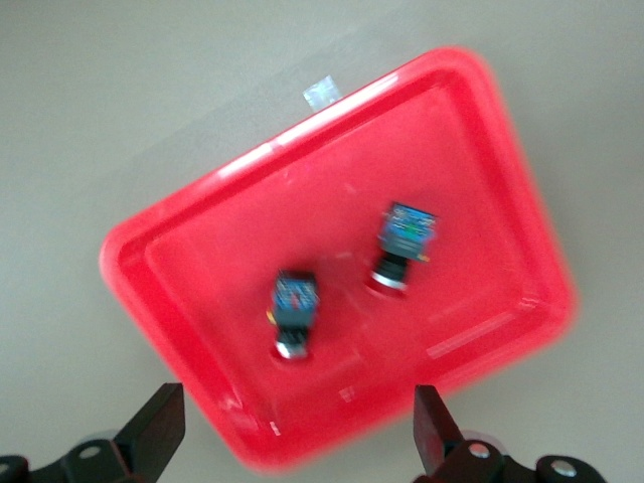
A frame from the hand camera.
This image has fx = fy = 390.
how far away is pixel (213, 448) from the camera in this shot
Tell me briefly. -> Along the camera's viewing axis, pixel (213, 448) is 386 mm out.
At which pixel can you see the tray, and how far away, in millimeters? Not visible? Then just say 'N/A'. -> (253, 222), 328 mm
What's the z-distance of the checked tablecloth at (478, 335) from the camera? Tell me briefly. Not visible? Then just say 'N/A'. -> N/A
